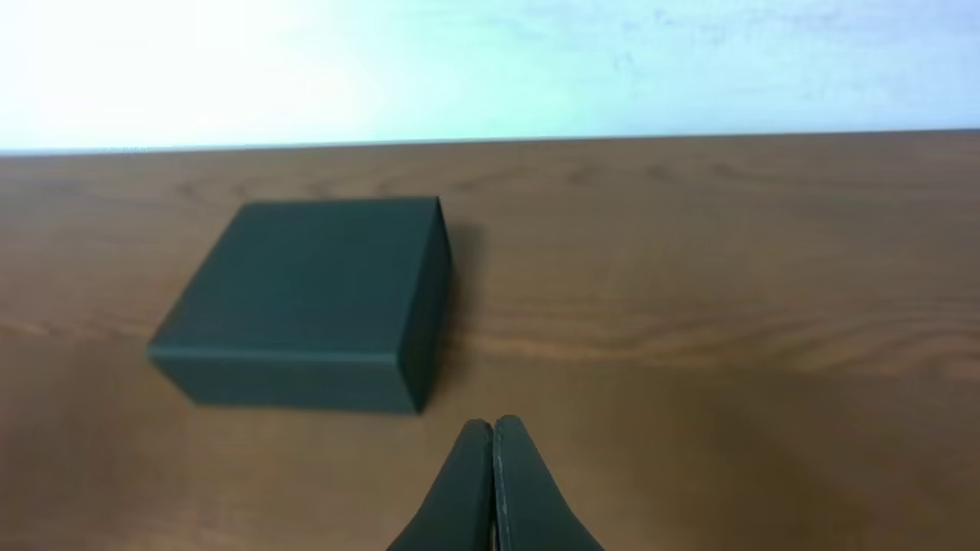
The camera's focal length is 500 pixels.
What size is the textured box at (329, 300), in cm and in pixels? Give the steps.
True span ≈ 21.7 cm
Endpoints: (183, 295), (445, 305)
Apparent span = √((445 − 183)² + (305 − 295)²) = 262 px
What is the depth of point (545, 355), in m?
0.43
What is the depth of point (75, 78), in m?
0.73
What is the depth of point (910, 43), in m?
0.54
